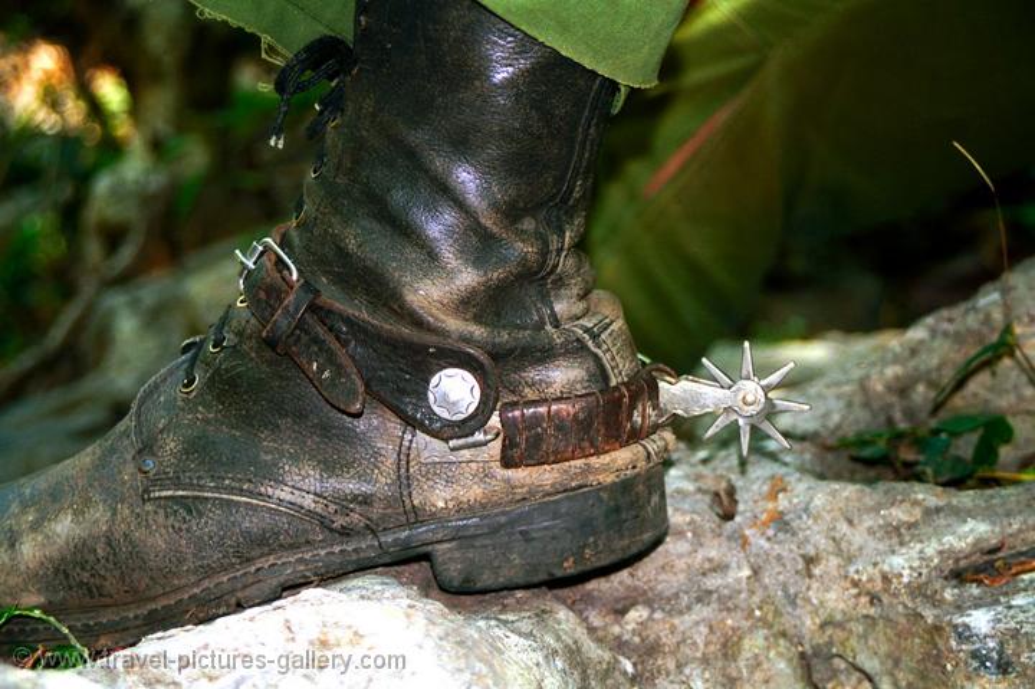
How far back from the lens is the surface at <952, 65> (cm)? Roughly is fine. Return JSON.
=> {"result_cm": 86}
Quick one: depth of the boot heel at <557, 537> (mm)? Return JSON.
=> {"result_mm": 587}
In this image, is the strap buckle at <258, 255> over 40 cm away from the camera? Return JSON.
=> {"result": true}
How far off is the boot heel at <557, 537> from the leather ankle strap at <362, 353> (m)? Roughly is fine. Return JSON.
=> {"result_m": 0.09}
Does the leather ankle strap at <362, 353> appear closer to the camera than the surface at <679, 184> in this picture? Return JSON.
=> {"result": true}
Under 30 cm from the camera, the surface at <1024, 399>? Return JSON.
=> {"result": false}
